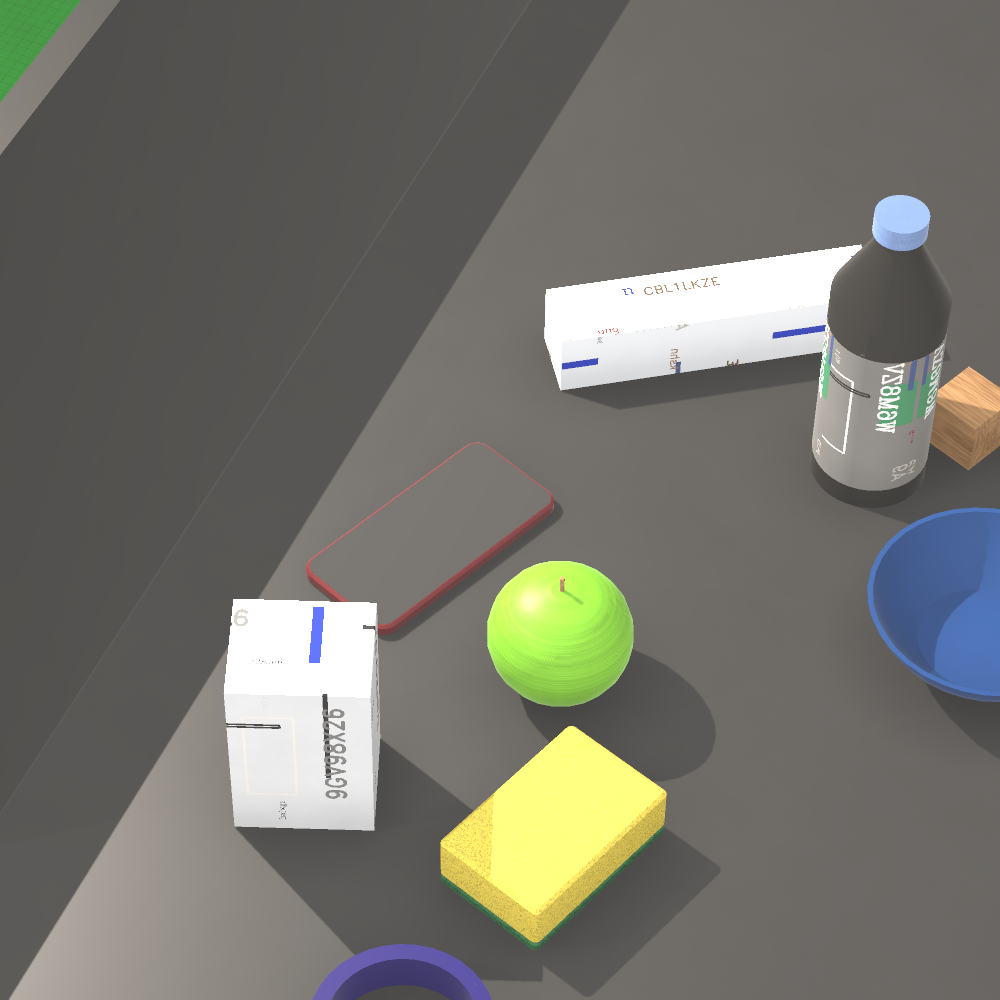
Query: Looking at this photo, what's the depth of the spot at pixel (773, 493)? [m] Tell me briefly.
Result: Around 1.95 m.
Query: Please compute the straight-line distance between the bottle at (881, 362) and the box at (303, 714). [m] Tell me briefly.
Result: About 0.39 m apart.
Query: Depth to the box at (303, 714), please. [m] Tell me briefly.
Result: Maybe 1.71 m.
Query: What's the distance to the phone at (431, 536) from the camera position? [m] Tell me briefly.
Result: It's 1.91 m away.
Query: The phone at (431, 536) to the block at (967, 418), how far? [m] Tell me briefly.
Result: Close to 0.32 m.
